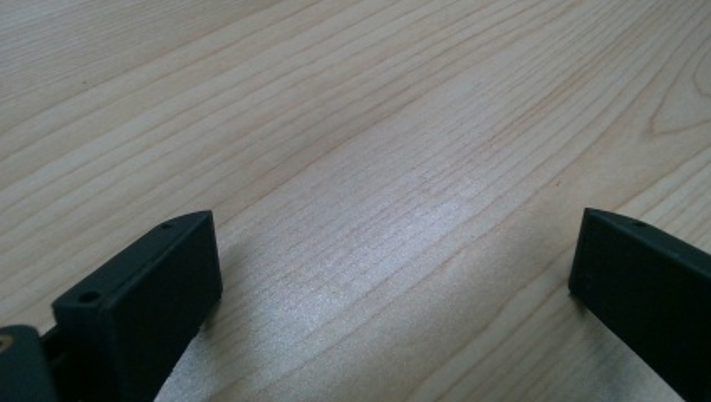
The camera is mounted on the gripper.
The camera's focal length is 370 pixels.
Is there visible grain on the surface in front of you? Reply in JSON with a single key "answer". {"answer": "yes"}
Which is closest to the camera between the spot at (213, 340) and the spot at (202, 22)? The spot at (213, 340)
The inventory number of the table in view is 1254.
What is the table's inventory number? The table's inventory number is 1254.
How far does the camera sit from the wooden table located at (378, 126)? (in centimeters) Around 16 cm
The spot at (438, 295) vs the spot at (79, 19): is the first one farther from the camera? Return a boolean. False
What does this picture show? It shows a bare, light wood-grain surface seen from above, with two dark gripper fingers reaching in from the lower left and right.
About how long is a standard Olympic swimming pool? An Olympic swimming pool is 50 metres long.
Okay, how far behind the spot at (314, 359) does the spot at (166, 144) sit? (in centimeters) Around 4 cm
